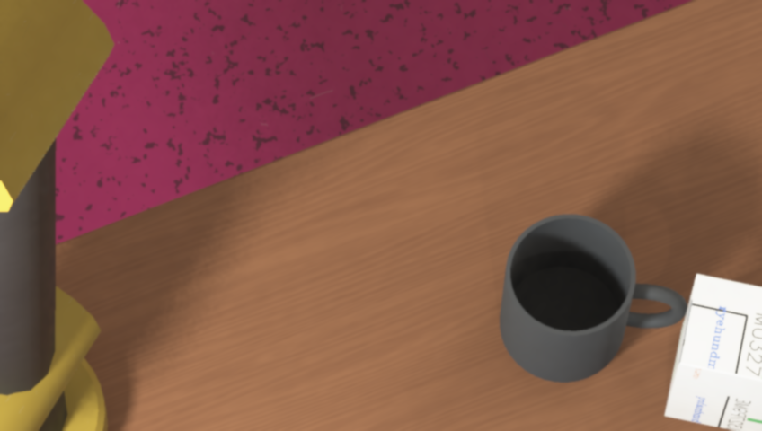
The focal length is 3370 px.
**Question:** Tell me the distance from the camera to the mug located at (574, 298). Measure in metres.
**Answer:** 2.23 m

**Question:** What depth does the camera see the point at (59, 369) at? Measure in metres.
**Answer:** 2.05 m

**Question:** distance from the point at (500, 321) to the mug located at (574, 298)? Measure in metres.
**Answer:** 0.05 m

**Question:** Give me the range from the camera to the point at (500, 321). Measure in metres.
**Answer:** 2.21 m

